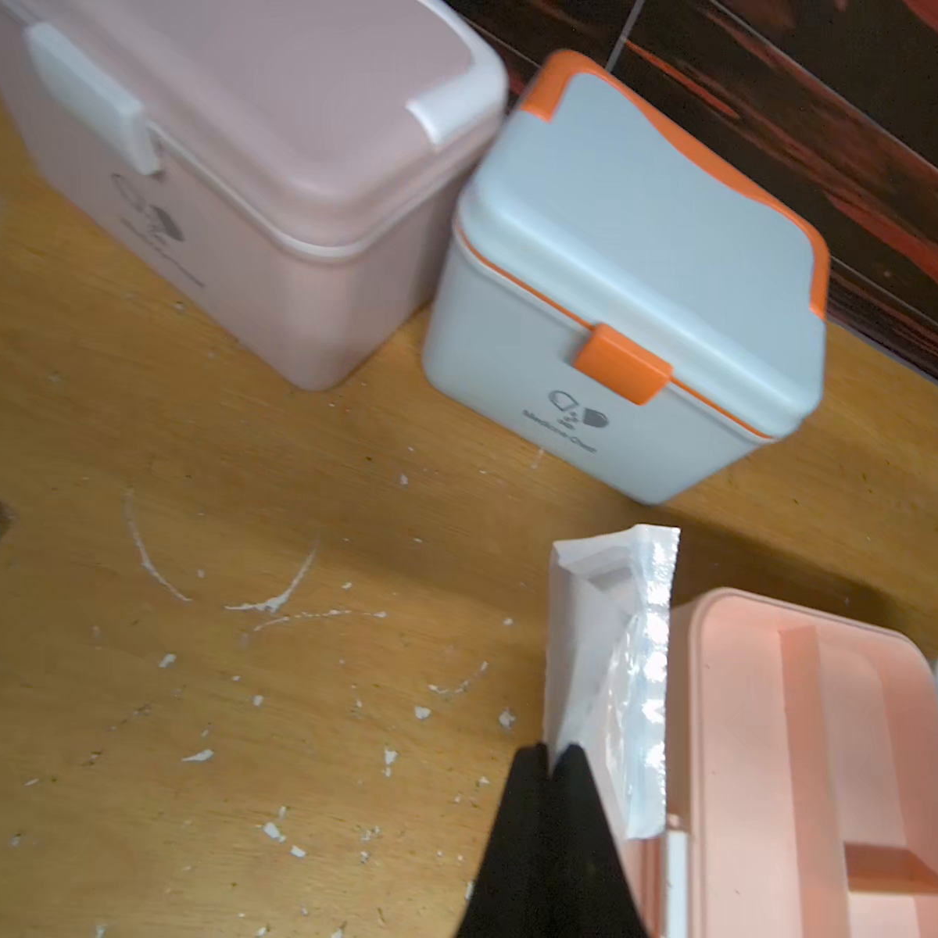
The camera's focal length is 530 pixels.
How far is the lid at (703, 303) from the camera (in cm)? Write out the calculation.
True size ≈ 20.1 cm
Opposite edges: (494, 146), (821, 391)
Apparent size = √((821 − 494)² + (391 − 146)²) = 409 px
Distance from the camera = focal length × true size / apparent size = 530 × 20.1 / 409 = 26.0 cm
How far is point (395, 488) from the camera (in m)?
0.331
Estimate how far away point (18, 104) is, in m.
0.259
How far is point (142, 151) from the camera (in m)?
0.217
